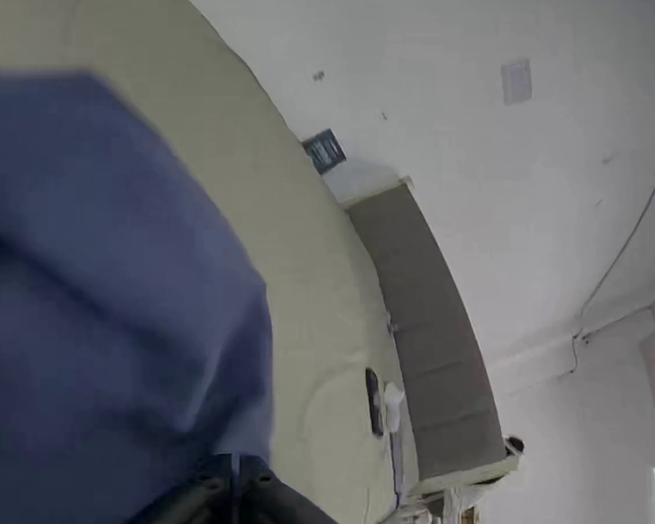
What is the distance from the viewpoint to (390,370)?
87.5 centimetres

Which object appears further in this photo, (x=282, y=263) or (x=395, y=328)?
(x=395, y=328)

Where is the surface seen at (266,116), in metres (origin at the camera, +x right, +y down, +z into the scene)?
(-0.131, -0.365, 0.761)

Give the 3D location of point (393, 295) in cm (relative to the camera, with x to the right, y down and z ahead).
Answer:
(23.2, 11.3, 114.4)

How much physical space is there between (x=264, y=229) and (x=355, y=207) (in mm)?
1077

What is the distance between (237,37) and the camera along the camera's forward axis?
843mm

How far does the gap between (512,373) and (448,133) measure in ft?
15.97

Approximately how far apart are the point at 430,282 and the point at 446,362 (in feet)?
0.95

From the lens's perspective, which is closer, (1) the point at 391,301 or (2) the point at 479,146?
(1) the point at 391,301

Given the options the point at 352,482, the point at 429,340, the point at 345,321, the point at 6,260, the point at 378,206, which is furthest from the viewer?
the point at 378,206

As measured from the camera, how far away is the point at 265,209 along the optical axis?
0.42 metres

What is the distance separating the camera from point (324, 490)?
0.951 ft

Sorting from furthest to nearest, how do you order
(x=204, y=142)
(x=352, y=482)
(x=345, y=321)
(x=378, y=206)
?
(x=378, y=206)
(x=345, y=321)
(x=352, y=482)
(x=204, y=142)

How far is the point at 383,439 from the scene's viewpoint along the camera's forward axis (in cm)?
64.4

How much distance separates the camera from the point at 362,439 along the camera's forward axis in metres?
0.48

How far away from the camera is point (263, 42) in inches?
34.78

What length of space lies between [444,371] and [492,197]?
1.19 m

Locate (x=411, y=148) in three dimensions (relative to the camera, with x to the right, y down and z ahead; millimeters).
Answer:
(379, -493, 1376)

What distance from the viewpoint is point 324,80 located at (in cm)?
105.0

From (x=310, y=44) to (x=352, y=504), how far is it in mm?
1175

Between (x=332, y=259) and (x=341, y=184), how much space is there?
0.83 meters

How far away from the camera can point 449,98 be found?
3.925 feet
